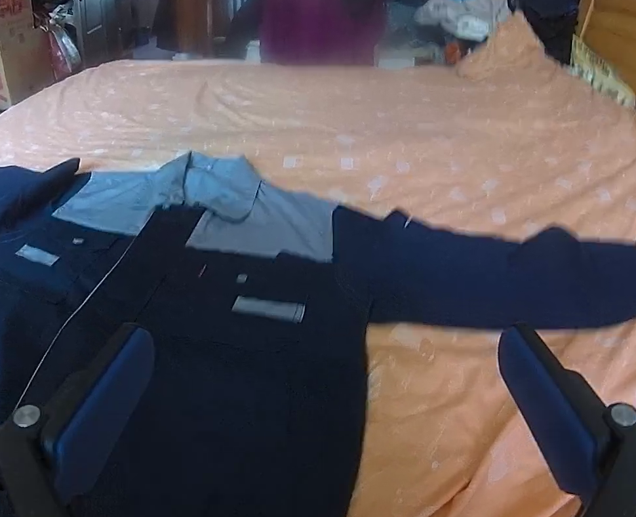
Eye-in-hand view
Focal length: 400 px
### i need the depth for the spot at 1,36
Looks like 1.250 m.

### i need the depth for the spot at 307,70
Looks like 1.293 m.

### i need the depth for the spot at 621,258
Looks like 0.470 m.

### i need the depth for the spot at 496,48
Looks like 1.212 m.

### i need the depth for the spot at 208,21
Looks like 1.959 m.

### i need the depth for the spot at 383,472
Looks like 0.320 m.

